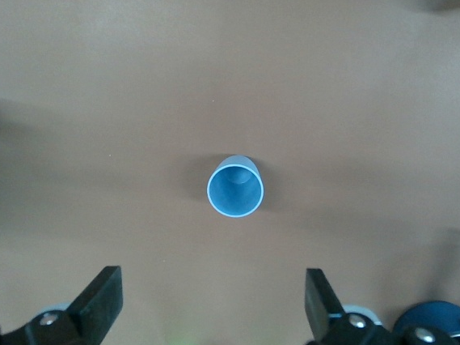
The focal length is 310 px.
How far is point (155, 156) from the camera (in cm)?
53.6
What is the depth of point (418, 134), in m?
0.505
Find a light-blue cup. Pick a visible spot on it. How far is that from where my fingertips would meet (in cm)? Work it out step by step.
Where the fingertips would meet: at (216, 275), depth ≈ 16.4 cm
Light-blue cup: at (236, 188), depth ≈ 52.1 cm
Ahead = object depth − fingertip depth = 52.1 − 16.4 = 35.7 cm
Right of the fingertips ≈ 0.9 cm
Down from the fingertips ≈ -1.6 cm
Total distance = √(ahead² + right² + down²) = √(35.7² + 0.9² + (-1.6)²) = 35.7 cm
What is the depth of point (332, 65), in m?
0.483
